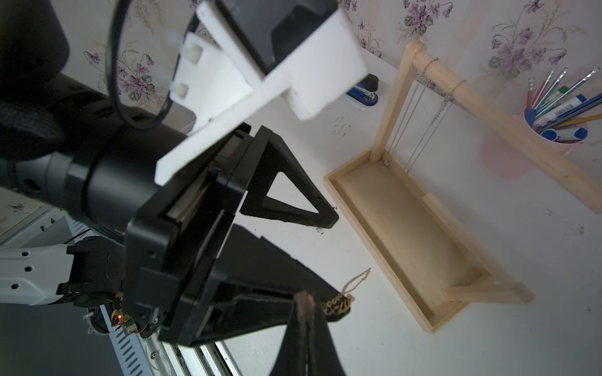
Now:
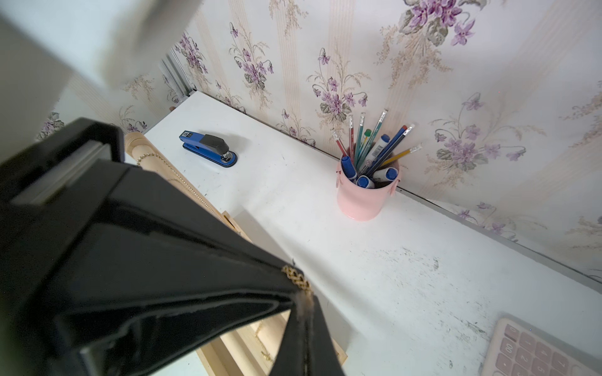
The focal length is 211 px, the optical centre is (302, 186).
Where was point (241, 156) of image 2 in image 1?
[381, 98]
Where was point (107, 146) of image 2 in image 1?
moved
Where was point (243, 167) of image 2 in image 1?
[382, 108]
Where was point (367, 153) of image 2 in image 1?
[548, 111]
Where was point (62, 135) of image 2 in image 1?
moved
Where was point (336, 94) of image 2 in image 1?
[522, 48]
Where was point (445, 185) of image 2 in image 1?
out of view
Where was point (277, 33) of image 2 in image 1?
out of view
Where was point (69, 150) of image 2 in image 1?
moved
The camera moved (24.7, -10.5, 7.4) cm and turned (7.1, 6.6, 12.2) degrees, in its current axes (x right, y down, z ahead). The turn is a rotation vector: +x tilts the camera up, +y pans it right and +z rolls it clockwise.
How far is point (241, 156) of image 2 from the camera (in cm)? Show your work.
Same point in image 1: (381, 98)
Lens distortion: small
Corrected for the turn = (381, 98) rotated by (-7.1, -6.6, -12.2) degrees = (336, 118)
Shift in x = 336 - 241 = 95 px
Pixels from centre = 336 - 302 = 34 px
Depth = (focal length × move right - pixels from centre × move ahead) / shift = (211 × 24.7 - 34 × 7.4) / 95 = (5211.7 - 251.6) / 95 = 4960.1 / 95 = 52.2 cm
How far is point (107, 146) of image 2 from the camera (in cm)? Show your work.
Same point in image 1: it moved, so can't triangulate
Depth by eye ≈ 8.9 cm
